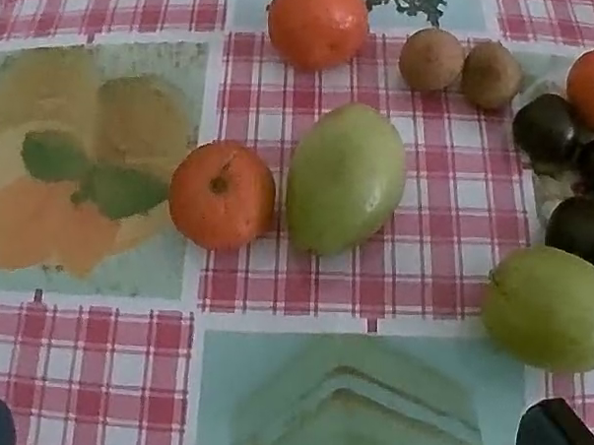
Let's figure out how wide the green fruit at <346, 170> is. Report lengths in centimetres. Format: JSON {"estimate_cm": 3.8}
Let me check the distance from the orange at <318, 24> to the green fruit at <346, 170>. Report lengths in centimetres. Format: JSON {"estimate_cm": 6.4}
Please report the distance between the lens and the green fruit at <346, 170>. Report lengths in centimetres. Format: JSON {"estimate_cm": 18.9}
